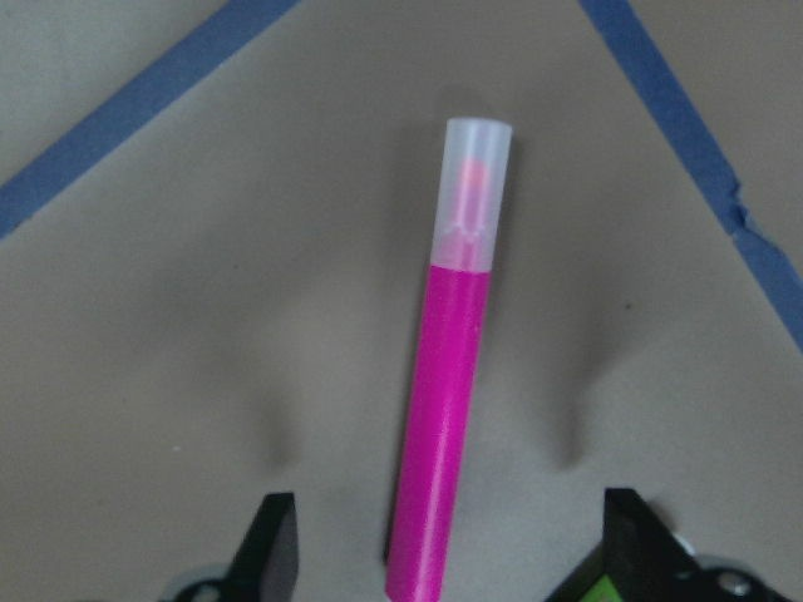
The pink pen at [478, 143] — how much sideways and how much up or down to line up? (in cm) Round it.
Answer:
right by 1 cm, then up by 10 cm
